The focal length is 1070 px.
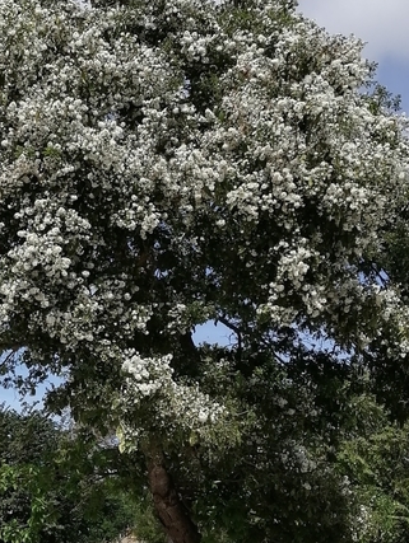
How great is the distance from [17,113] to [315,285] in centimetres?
388

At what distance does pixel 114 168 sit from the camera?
12.1 metres

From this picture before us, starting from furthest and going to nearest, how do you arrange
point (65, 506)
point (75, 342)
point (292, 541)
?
point (65, 506) → point (292, 541) → point (75, 342)

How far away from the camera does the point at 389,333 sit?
13098mm

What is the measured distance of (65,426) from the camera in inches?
567

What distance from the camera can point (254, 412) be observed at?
12425 millimetres

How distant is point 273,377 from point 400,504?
757 inches

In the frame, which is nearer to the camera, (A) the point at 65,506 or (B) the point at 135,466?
(B) the point at 135,466

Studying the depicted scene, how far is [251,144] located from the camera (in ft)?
39.8

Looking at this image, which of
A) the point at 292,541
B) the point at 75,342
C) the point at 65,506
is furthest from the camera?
the point at 65,506

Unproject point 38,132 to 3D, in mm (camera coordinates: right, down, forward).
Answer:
(-1852, -1555, 11879)

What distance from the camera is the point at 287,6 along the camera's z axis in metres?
14.1

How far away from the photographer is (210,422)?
11.8 meters

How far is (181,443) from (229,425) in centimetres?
63

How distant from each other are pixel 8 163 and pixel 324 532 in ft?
21.7

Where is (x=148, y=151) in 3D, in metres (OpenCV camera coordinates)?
(-0.64, -1.36, 12.16)

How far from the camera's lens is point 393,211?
13.3 m

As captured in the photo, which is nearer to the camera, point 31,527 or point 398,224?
point 398,224

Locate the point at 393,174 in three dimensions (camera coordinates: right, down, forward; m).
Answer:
(2.18, -1.12, 12.58)

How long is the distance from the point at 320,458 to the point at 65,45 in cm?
602

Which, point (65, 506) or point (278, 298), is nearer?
point (278, 298)

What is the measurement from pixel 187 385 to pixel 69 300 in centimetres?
169

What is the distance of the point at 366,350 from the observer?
13.7m
